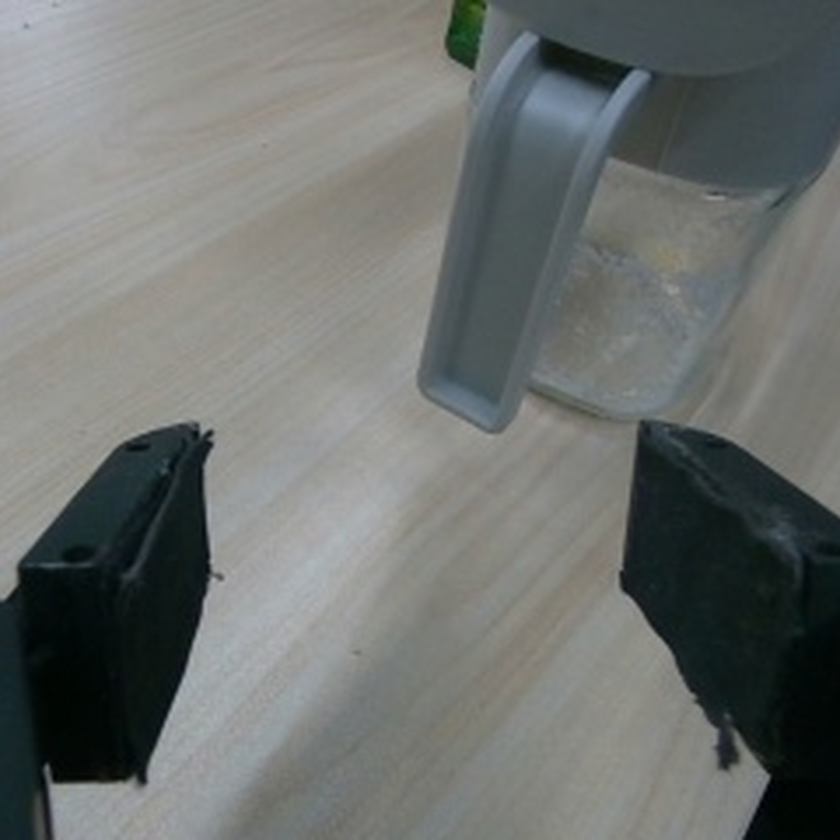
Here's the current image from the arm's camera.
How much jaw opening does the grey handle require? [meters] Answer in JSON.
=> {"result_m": 0.022}
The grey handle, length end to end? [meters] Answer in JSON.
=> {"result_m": 0.068}
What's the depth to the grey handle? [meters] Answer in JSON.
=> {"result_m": 0.134}
